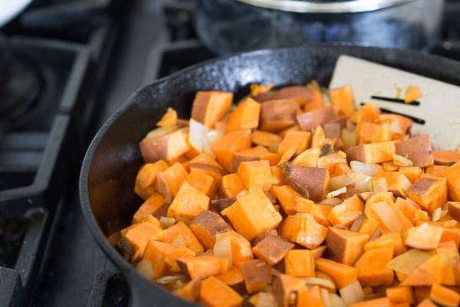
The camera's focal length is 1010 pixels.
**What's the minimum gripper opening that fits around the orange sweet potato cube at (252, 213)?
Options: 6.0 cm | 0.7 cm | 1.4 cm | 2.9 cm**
2.9 cm

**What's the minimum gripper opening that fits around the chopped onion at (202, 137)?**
1.8 cm

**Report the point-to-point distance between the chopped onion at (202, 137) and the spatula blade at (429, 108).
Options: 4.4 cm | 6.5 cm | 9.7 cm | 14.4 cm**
14.4 cm

